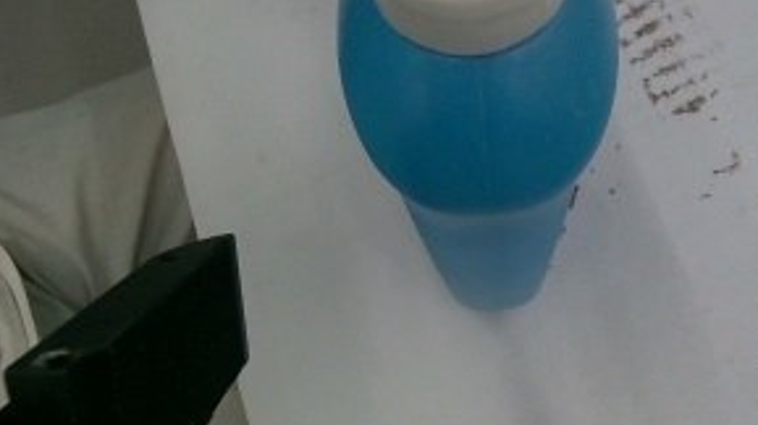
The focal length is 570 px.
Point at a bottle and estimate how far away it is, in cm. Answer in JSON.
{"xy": [481, 30], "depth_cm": 8.0}
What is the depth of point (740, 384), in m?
0.234
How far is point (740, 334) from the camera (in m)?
0.239
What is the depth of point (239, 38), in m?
0.296
